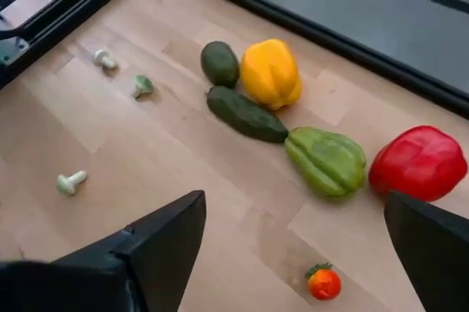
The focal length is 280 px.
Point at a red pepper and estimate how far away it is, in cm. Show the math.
Location: (418, 163)
Endpoints: (377, 155), (467, 170)
Size in the image = sqrt((467 - 377)^2 + (170 - 155)^2) = 91 px
Real size ≈ 8.9 cm
Depth = focal length * real size / size in the image = 280 * 8.9 / 91 = 27.4 cm
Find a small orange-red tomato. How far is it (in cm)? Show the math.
Location: (323, 283)
Endpoints: (309, 289), (337, 275)
Size in the image = sqrt((337 - 309)^2 + (289 - 275)^2) = 31 px
Real size ≈ 3.1 cm
Depth = focal length * real size / size in the image = 280 * 3.1 / 31 = 28.0 cm
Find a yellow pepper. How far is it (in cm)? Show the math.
Location: (270, 73)
Endpoints: (258, 43), (280, 108)
Size in the image = sqrt((280 - 258)^2 + (108 - 43)^2) = 69 px
Real size ≈ 8.6 cm
Depth = focal length * real size / size in the image = 280 * 8.6 / 69 = 34.9 cm
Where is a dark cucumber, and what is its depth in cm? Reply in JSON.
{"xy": [246, 113], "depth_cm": 36.6}
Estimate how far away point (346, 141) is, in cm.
31.2
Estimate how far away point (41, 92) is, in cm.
47.6
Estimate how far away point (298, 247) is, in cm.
32.2
